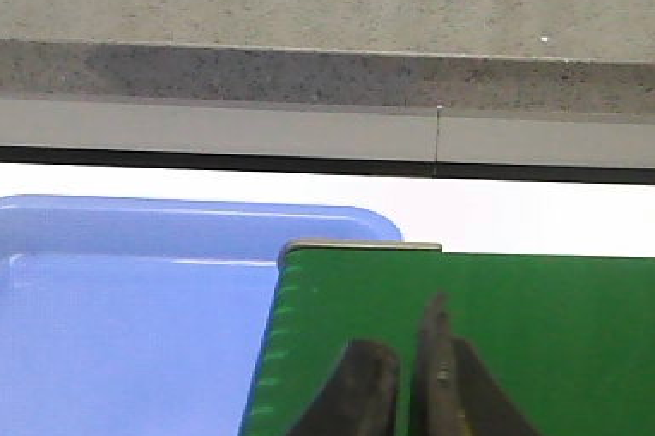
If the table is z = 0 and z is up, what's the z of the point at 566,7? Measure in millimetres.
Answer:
Roughly 96 mm
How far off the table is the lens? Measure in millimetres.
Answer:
Roughly 318 mm
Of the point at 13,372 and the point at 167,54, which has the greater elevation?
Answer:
The point at 167,54
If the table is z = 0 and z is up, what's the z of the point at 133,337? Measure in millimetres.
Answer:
Roughly 0 mm
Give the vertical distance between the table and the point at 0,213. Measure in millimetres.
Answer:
Roughly 28 mm
